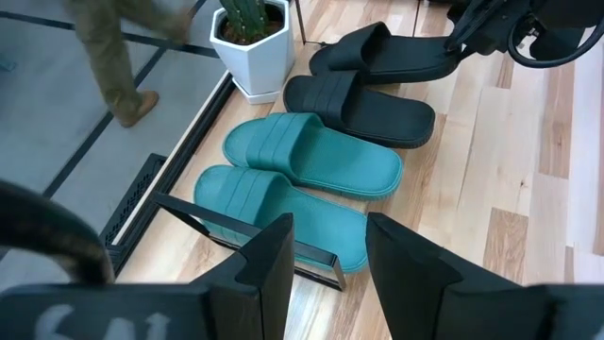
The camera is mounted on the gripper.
<question>Depth to the black slipper at [439, 59], please.</question>
<answer>40.7 cm.</answer>
<question>Between the spot at pixel [49, 35] and the spot at pixel [68, 181], which is at greater depth?</question>
<answer>The spot at pixel [49, 35].</answer>
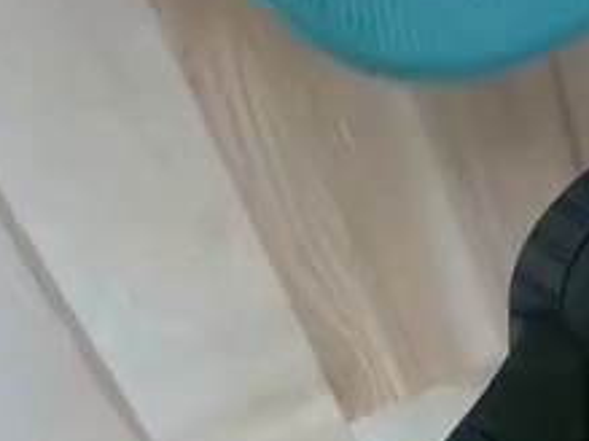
<question>Depth to the spot at pixel [262, 114], please.</question>
<answer>19.7 cm.</answer>
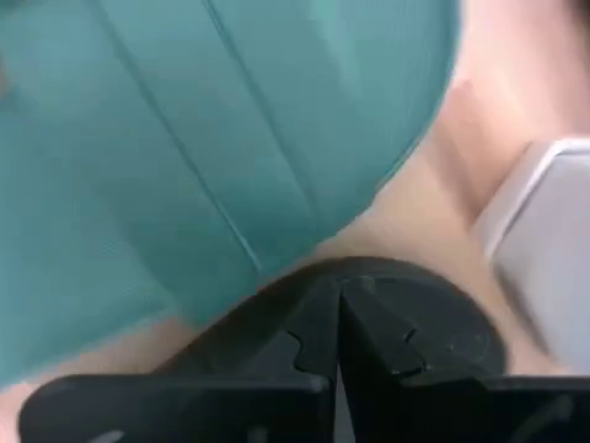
<question>Depth to the inner teal slide at [175, 160], please.</question>
<answer>12.2 cm.</answer>
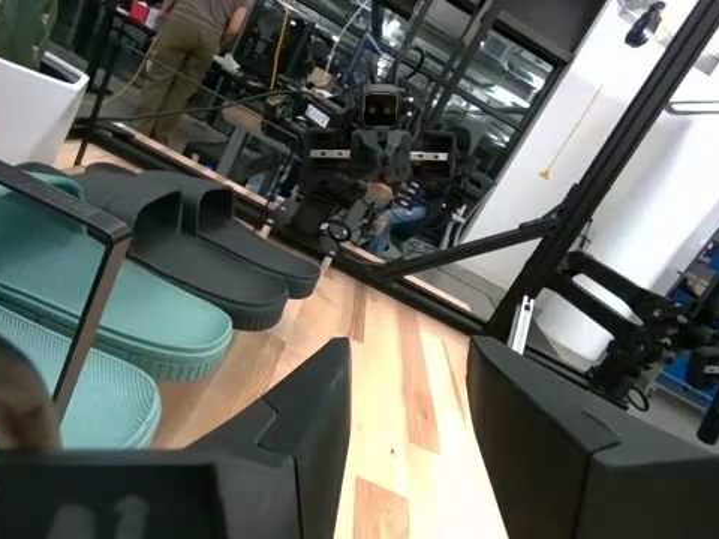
<question>Depth to the strap at [179, 210], please.</question>
<answer>42.1 cm.</answer>
